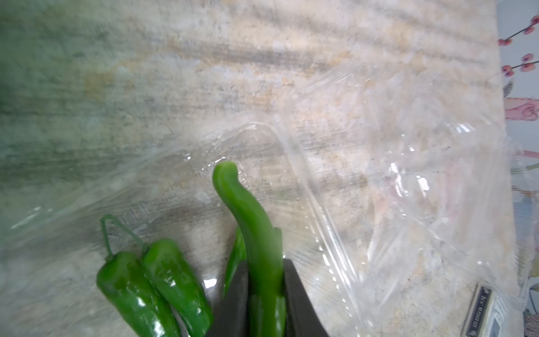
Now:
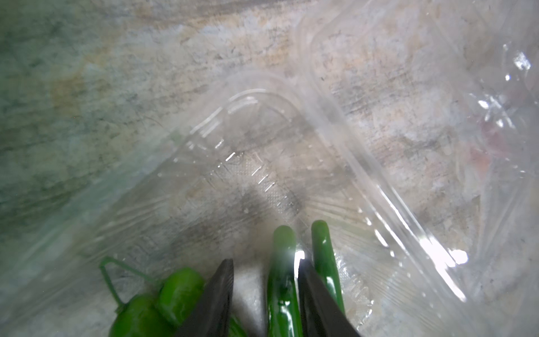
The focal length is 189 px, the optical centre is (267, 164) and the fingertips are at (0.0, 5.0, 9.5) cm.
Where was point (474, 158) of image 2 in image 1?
[379, 199]
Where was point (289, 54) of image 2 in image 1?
[270, 100]
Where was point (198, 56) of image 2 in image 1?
[207, 84]
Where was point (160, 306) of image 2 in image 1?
[143, 264]
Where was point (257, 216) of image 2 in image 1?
[226, 210]
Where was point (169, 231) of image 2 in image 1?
[153, 209]
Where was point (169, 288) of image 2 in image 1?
[152, 252]
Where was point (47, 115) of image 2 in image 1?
[76, 95]
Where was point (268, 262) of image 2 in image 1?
[228, 248]
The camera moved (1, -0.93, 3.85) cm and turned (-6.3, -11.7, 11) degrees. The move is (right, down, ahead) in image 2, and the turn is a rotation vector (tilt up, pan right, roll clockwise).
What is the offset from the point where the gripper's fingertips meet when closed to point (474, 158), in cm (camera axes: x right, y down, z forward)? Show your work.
In image 1: (379, 199)
Lens distortion: small
With the camera's turn undone = (379, 199) rotated by (6.3, 11.7, -11) degrees = (441, 153)
Shift in x = 441 - 474 = -33 px
Pixels from centre = 441 - 267 = 174 px
Depth = (focal length × move right - pixels from centre × move ahead) / shift = (189 × 1 - 174 × 3.85) / (-33) = (189 - 669.9) / (-33) = -480.9 / (-33) = 14.6 cm
Right of the camera = (x - centre x) × depth / focal length = (474 - 267) × 14.6 / 189 = 16.0 cm
Down from the camera = (y - centre y) × depth / focal length = (158 - 164) × 14.6 / 189 = -0.5 cm
From the fingertips = (right, down, depth) - fingertips = (16.0, -0.5, 14.6) - (0.0, 5.0, 9.5) = (16.0, -5.5, 5.1) cm
Between the fingers? no
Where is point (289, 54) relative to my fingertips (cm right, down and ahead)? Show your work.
In image 1: (270, 100)
Lens distortion: small
With the camera's turn undone = (270, 100) rotated by (6.3, 11.7, -11) degrees = (295, 71)
Shift in y = 71 - 54 = 17 px
Pixels from centre = 71 - 164 = -93 px
Depth = (focal length × move down - pixels from centre × move ahead) / shift = (189 × (-0.93) - (-93) × 3.85) / 17 = (-175.77 - (-358.05)) / 17 = 182.28 / 17 = 10.7 cm
Right of the camera ≈ 1.2 cm
Down from the camera ≈ -5.8 cm
From the fingertips = (right, down, depth) - fingertips = (1.2, -5.8, 10.7) - (0.0, 5.0, 9.5) = (1.2, -10.8, 1.2) cm
Between the fingers? no
